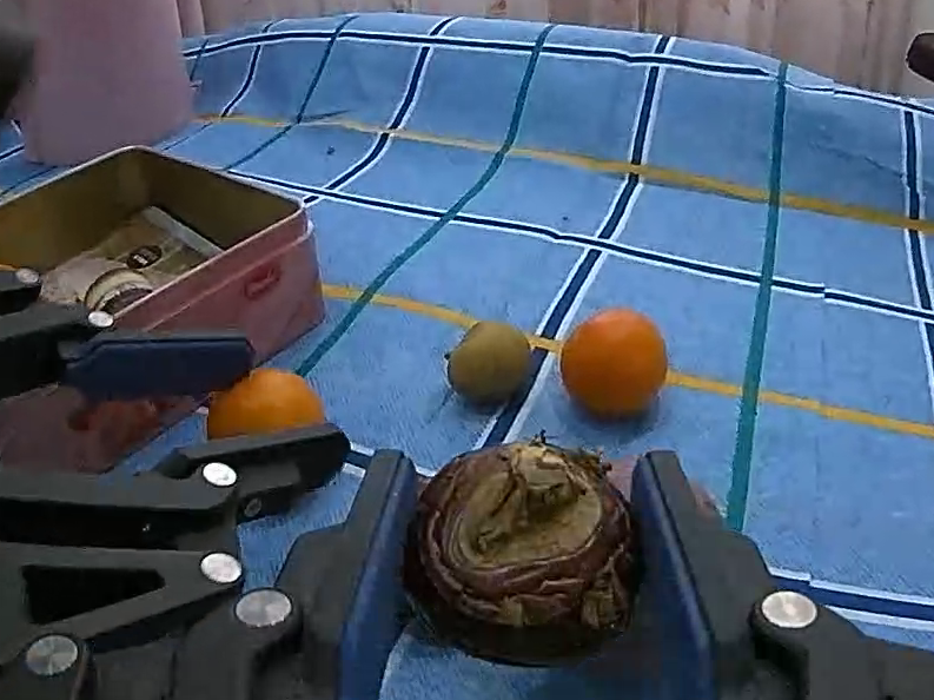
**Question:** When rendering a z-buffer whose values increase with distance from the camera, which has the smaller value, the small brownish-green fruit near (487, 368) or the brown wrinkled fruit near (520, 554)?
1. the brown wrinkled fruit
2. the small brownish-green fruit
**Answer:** 1.

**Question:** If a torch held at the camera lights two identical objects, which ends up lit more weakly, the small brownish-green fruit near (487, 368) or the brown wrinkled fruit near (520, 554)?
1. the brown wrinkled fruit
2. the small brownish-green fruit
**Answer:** 2.

